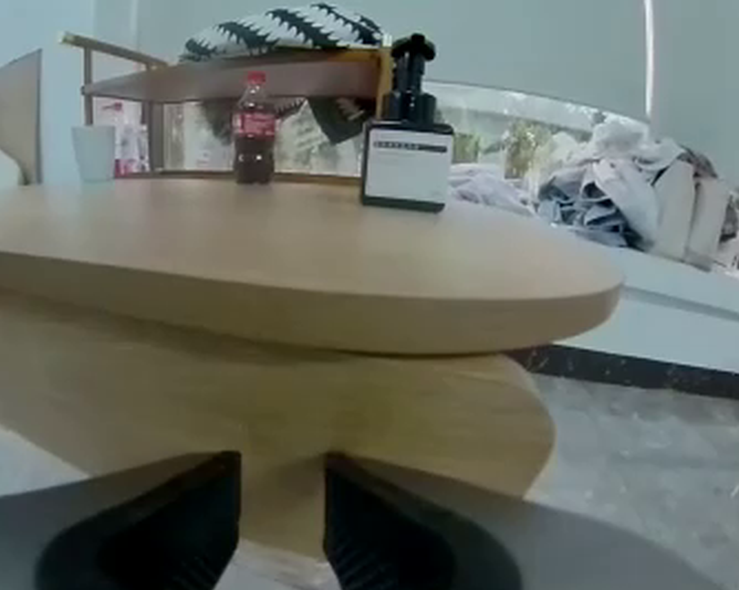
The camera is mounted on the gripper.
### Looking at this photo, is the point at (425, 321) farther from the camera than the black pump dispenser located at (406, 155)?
no

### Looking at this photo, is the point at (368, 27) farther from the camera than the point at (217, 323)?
yes

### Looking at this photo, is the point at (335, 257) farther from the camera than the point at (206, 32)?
no

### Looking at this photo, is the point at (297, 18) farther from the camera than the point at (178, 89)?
no

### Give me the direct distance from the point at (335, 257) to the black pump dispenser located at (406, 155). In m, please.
0.165

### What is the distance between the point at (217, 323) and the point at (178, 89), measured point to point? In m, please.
0.798

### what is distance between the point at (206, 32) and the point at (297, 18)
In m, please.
0.170

